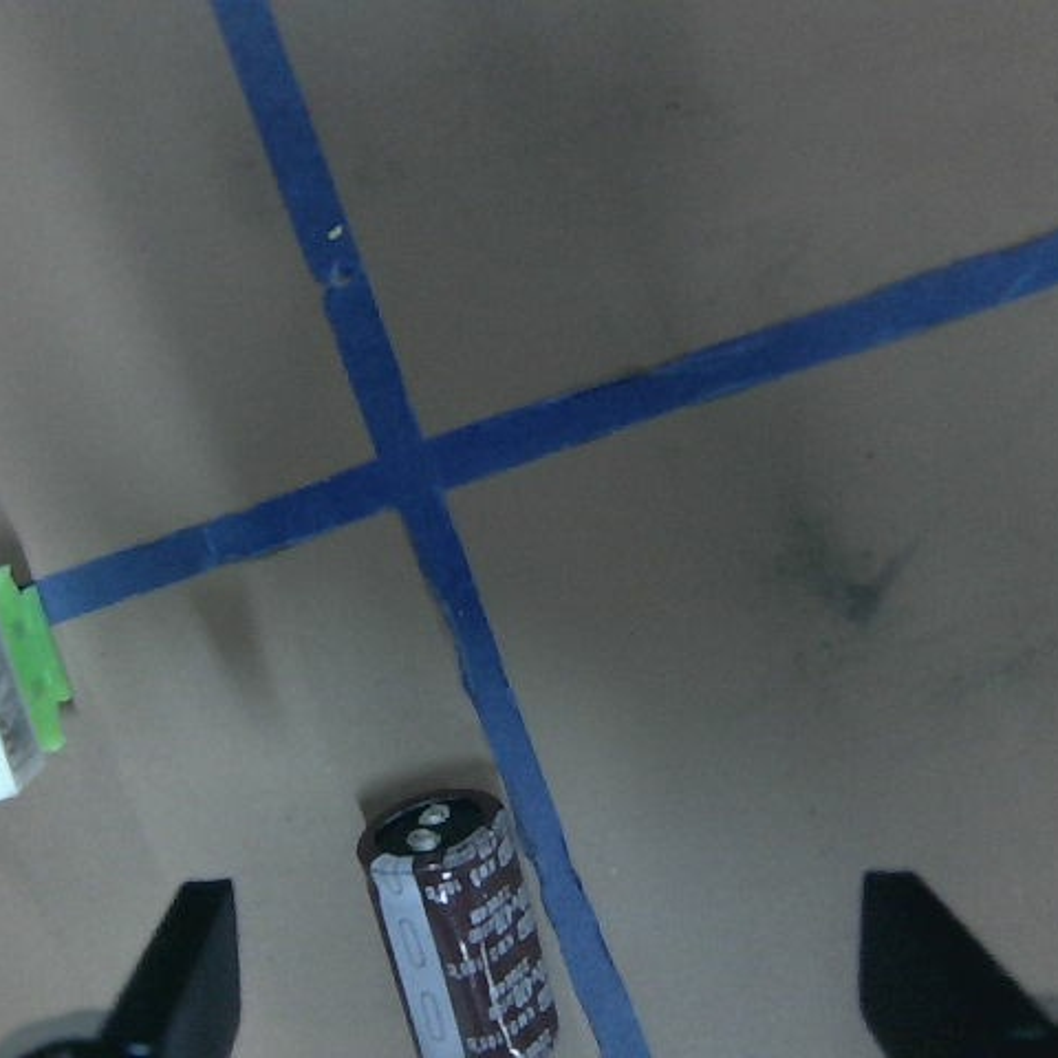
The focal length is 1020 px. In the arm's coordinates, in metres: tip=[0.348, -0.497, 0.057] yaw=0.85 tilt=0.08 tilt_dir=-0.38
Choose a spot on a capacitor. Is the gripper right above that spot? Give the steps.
Capacitor: pixel (450, 898)
Going straight down, the gripper lands at: (512, 761)
Error right in the image ≈ -0.014 m
Error up in the image ≈ -0.014 m
Image right, in the arm's axes = (cos(yaw), sin(yaw)) = (cos(0.85), sin(0.85)) = (0.660, 0.751)
Image up, in the arm's axes = (-sin(yaw), cos(yaw)) = (-0.751, 0.660)
Move = error right · image right + error up · image up = -0.014 · (0.660, 0.751) + (-0.014) · (-0.751, 0.660) = (0.001, -0.020) m
Target = tip + move = (0.348, -0.497) + (0.001, -0.020) = (0.349, -0.517) m
Length of the move = √(0.001² + (-0.020)²) = 0.02002 m
Lined up (within 0.02 m)? 0.02002 ≥ 0.02, so no
